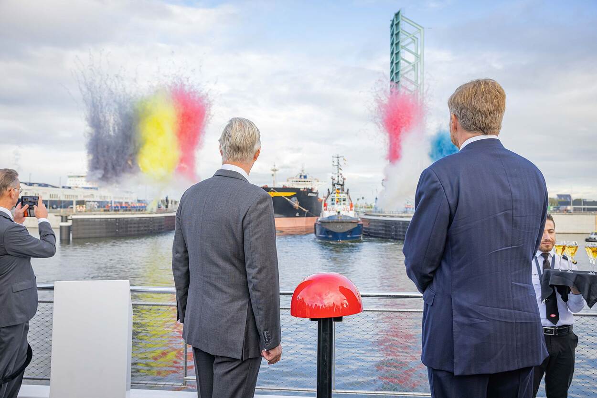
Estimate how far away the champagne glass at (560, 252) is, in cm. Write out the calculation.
Edge pixels: (560, 241), (560, 261)
Real size: about 10.0 cm
Size in the image = 261 - 241 = 20 px
Focal length: about 440 px
Distance = focal length * real size / size in the image = 440 * 10.0 / 20 = 220.0 cm
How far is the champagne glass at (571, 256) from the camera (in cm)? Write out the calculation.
Edge pixels: (574, 241), (571, 269)
Real size: about 13.8 cm
Size in the image = sqrt((574 - 571)^2 + (269 - 241)^2) = 28 px
Distance = focal length * real size / size in the image = 440 * 13.8 / 28 = 216.9 cm
